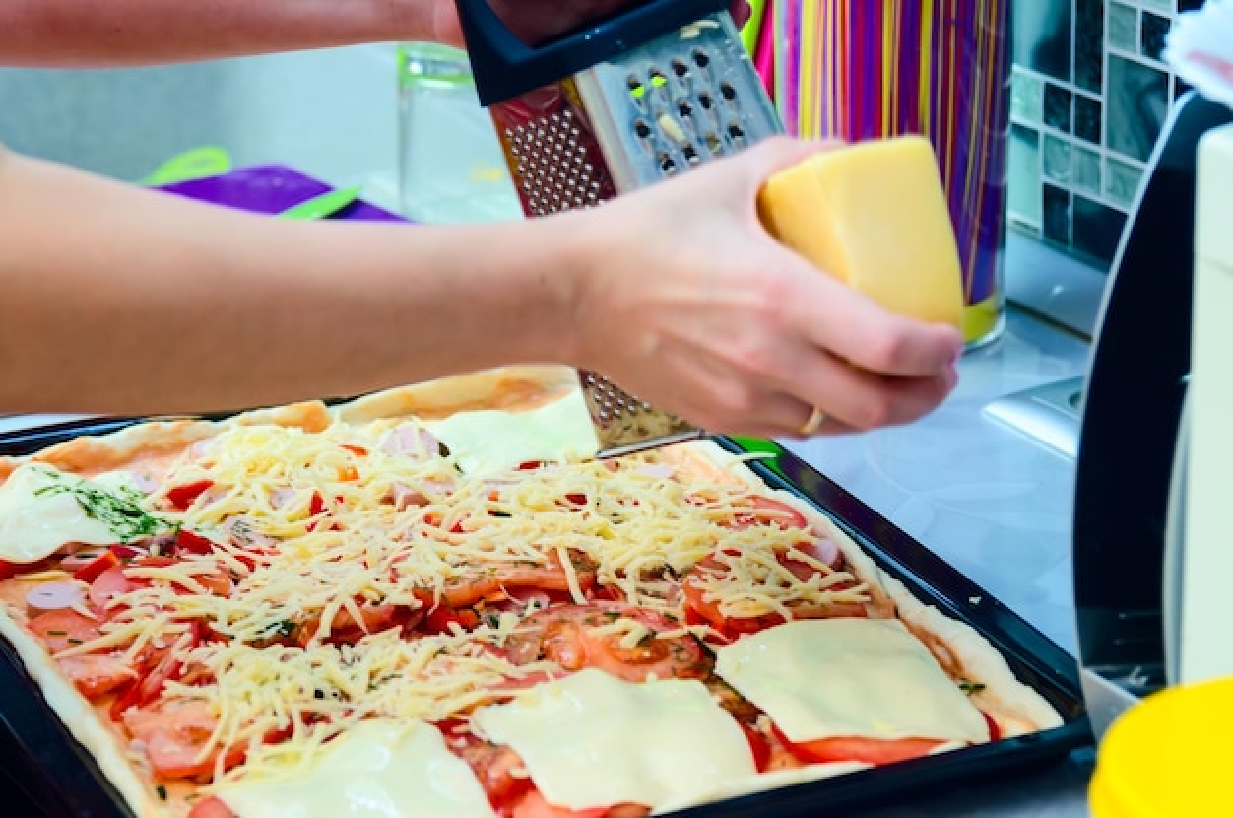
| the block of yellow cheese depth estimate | 3.1 ft |
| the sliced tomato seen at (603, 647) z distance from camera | 3.7 ft |
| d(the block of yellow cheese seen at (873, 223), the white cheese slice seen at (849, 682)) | 0.7 ft |
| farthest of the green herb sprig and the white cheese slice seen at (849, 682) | the green herb sprig |
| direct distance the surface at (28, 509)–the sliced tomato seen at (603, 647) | 1.0 ft |
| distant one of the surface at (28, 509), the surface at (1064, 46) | the surface at (1064, 46) |
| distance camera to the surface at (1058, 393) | 4.5 ft |
